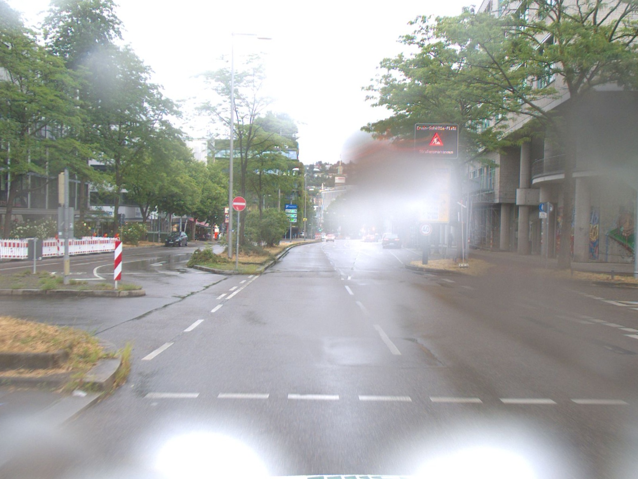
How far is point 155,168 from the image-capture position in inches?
2380

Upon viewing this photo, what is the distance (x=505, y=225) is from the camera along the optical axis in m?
56.5

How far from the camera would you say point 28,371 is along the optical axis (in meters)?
6.51

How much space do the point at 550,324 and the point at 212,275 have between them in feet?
52.1

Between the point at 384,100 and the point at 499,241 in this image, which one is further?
the point at 499,241

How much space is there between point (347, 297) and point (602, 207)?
2464 centimetres

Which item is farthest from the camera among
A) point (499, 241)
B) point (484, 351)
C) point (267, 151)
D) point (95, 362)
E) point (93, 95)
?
point (499, 241)

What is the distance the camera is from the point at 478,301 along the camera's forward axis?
646 inches

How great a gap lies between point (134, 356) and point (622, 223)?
32.9 metres

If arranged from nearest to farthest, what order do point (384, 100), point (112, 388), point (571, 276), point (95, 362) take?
1. point (112, 388)
2. point (95, 362)
3. point (571, 276)
4. point (384, 100)

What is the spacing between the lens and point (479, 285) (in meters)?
21.4

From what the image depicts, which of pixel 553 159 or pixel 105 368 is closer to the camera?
pixel 105 368

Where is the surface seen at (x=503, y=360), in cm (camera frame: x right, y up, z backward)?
(243, -150, -846)

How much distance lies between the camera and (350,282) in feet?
72.2

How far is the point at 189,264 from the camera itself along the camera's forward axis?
31.7 m

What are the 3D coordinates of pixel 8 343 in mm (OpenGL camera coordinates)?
(-3472, -1104, -7280)

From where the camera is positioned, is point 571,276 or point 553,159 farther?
point 553,159

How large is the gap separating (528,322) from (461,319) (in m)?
1.24

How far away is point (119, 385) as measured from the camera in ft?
21.9

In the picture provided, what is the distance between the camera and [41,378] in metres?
6.33

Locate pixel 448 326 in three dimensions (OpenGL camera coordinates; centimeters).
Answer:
(232, -149, -1158)

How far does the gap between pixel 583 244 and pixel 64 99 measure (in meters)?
34.2

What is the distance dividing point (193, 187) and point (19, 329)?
6684 centimetres
